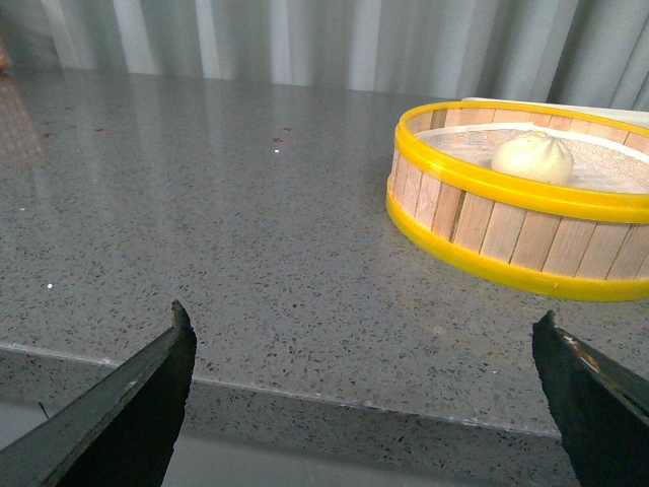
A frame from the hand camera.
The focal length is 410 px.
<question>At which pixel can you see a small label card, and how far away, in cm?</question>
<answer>There isn't a small label card in this view.</answer>
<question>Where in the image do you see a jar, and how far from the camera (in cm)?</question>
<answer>No jar in view, so I can't say.</answer>
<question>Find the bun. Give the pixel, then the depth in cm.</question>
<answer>534,156, 29.4 cm</answer>
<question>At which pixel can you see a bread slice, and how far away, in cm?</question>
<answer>I don't see the bread slice anywhere in the frame.</answer>
